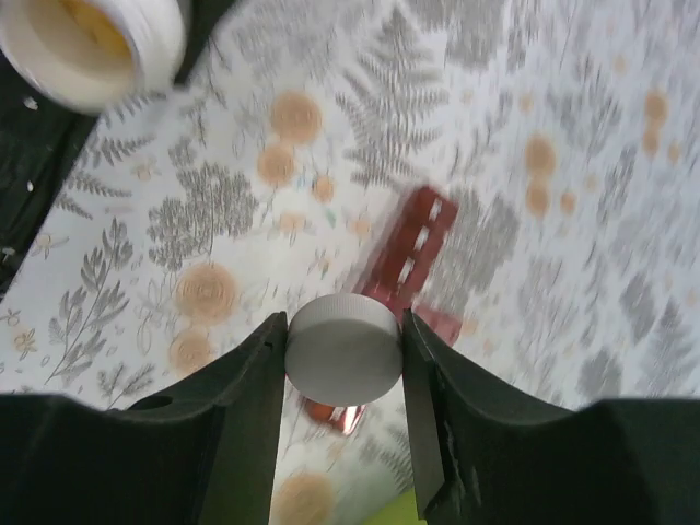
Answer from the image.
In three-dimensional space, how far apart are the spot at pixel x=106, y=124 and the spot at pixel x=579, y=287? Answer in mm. Estimated: 428 millimeters.
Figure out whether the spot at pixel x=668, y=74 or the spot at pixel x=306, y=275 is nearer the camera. Pretty sure it's the spot at pixel x=306, y=275.
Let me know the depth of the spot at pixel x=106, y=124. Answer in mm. The spot at pixel x=106, y=124 sits about 280 millimeters away.
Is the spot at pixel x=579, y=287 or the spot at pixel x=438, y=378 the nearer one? the spot at pixel x=438, y=378
